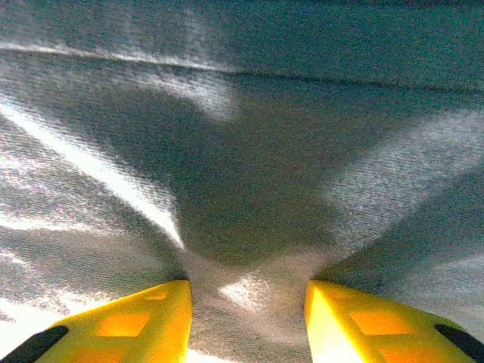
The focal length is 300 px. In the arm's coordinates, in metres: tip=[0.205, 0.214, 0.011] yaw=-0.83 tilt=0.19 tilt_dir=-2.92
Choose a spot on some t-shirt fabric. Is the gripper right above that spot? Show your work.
T-shirt fabric: pixel (250, 296)
Going straight down, the gripper lands at: (248, 288)
Offset right in the picture ≈ 0.001 m
Offset up in the picture ≈ -0.005 m
Picture right, in the arm's axes = (cos(yaw), sin(yaw)) = (cos(-0.83), sin(-0.83)) = (0.675, -0.738)
Picture up, in the arm's axes = (-sin(yaw), cos(yaw)) = (0.738, 0.675)
Move = offset right * picture right + offset up * picture up = 0.001 * (0.675, -0.738) + (-0.005) * (0.738, 0.675) = (-0.003, -0.004) m
Goal = tip + move = (0.205, 0.214) + (-0.003, -0.004) = (0.202, 0.210) m
Length of the move = sqrt((-0.003)^2 + (-0.004)^2) = 0.005 m
Lined up (within 0.02 m)? 0.005 < 0.02, so yes
